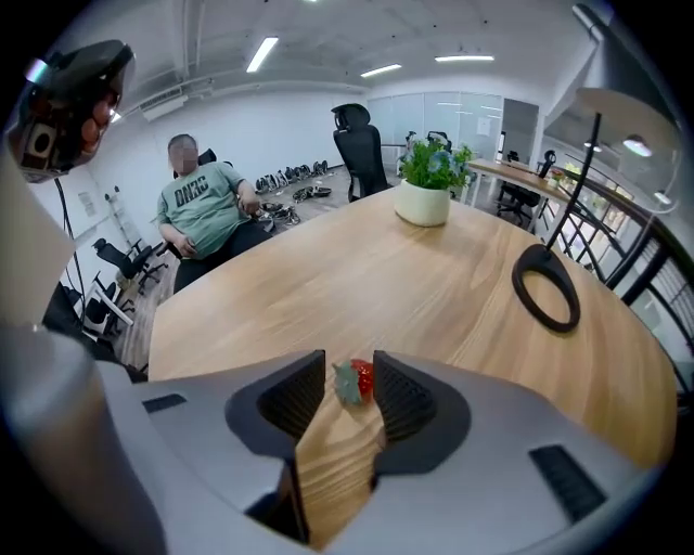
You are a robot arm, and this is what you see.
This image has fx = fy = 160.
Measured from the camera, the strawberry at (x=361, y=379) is 13 cm away.
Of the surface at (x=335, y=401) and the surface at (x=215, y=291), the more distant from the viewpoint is the surface at (x=215, y=291).
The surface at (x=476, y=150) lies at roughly 293 cm from the camera.
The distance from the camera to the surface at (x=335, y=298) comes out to 22 cm.
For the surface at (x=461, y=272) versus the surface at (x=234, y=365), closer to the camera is the surface at (x=234, y=365).
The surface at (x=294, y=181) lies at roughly 424 cm from the camera.
